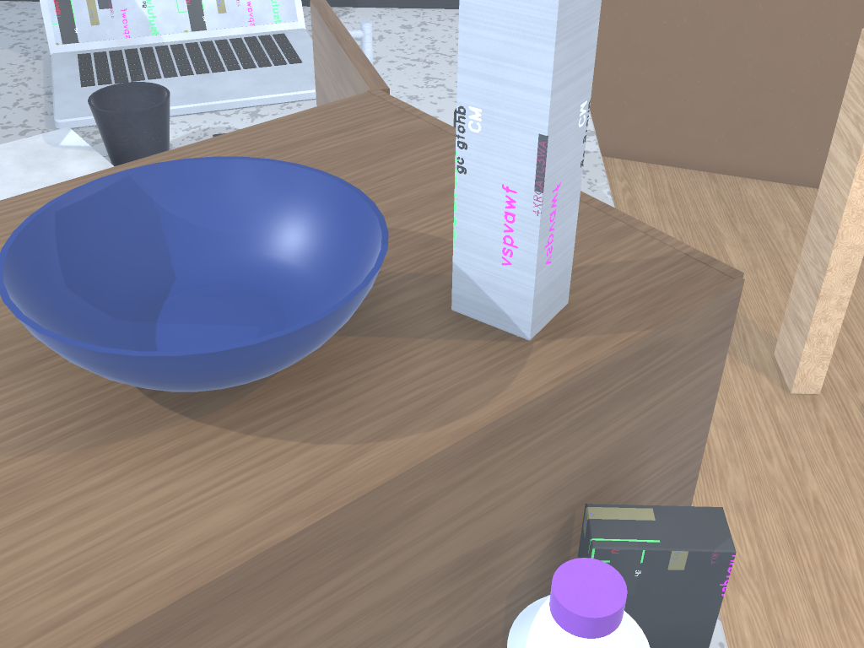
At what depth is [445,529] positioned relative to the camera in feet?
1.375

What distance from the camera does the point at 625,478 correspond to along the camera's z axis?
51.3 cm

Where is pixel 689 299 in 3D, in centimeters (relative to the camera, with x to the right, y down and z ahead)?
(12.8, -1.2, 47.9)

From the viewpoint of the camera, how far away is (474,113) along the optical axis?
0.404 m

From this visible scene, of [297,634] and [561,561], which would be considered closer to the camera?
[297,634]

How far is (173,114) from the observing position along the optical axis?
108.6 centimetres

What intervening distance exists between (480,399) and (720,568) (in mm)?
158

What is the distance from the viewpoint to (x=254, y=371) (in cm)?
38.1

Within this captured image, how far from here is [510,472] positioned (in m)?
0.432

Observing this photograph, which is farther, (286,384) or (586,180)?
(586,180)

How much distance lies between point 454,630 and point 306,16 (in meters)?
1.100

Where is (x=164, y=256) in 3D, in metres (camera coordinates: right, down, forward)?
(-0.134, -0.034, 0.482)

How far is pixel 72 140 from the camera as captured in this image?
0.966 meters

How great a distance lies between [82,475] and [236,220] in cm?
16.5

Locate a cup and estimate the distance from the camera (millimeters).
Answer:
(133, 126), 922 millimeters

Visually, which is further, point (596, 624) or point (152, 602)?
point (596, 624)

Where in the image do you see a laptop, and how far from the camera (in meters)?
(179, 53), 1.216 meters

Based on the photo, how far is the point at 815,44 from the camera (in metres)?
2.712

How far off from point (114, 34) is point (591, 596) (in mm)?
1082
